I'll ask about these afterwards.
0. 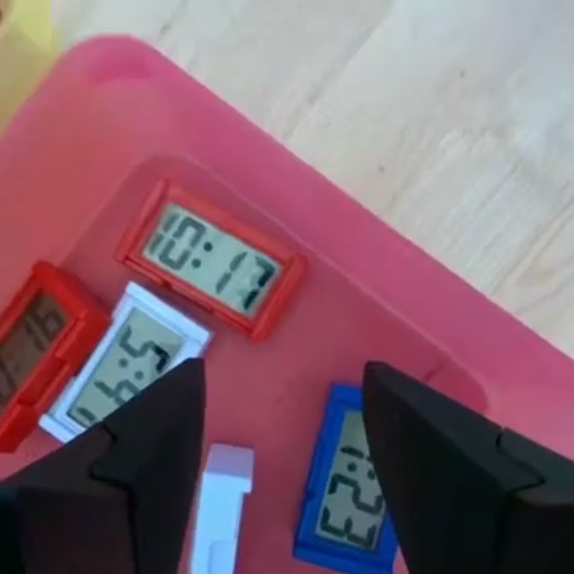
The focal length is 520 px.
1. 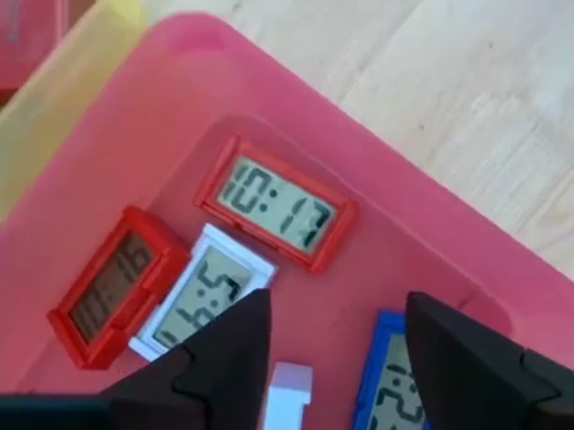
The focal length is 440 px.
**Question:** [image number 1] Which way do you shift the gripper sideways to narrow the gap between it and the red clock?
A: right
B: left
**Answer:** B: left

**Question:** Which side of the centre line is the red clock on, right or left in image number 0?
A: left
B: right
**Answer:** A: left

